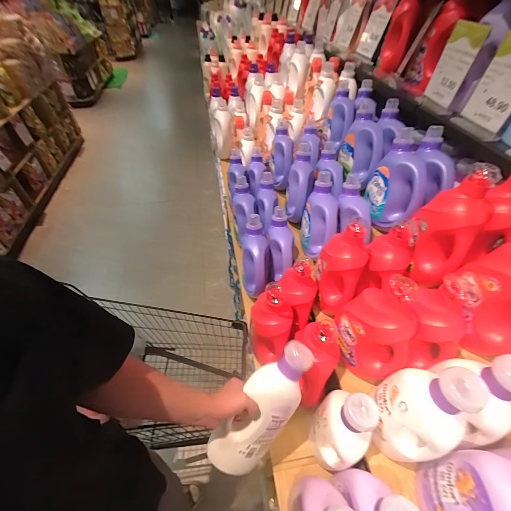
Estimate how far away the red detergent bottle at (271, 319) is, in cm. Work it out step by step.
Opposite edges: (274, 284), (274, 361)
Physical span: about 22.1 cm
Span in pixels = 361 - 284 = 77 px
Focal length: about 260 px
Depth = focal length * physical span / span in pixels = 260 * 22.1 / 77 = 74.6 cm
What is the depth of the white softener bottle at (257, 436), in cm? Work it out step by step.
Opposite edges: (305, 346), (219, 471)
Physical span: about 32.9 cm
Span in pixels = sqrt((305 - 219)^2 + (471 - 346)^2) = 152 px
Depth = focal length * physical span / span in pixels = 260 * 32.9 / 152 = 56.3 cm
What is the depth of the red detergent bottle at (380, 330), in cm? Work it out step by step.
Opposite edges: (375, 287), (375, 384)
Physical span: about 23.0 cm
Span in pixels = 384 - 287 = 97 px
Depth = focal length * physical span / span in pixels = 260 * 23.0 / 97 = 61.6 cm
